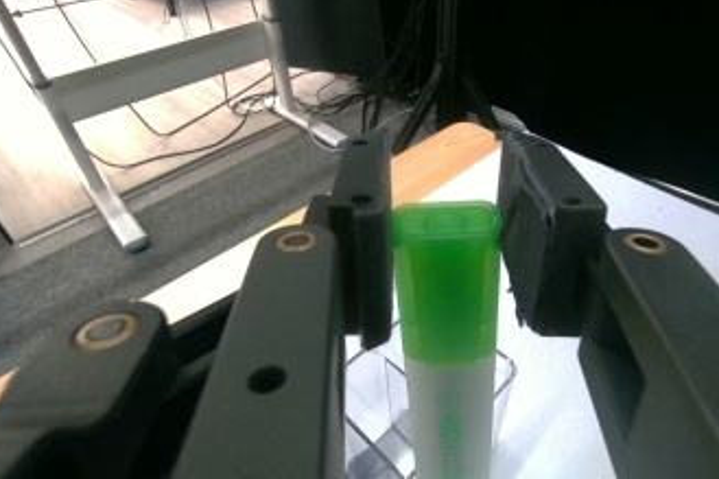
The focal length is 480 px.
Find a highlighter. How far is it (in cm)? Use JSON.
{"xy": [446, 316], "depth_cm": 10.9}
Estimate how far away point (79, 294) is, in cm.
122.8
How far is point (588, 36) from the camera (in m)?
1.138
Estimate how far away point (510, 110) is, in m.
1.454
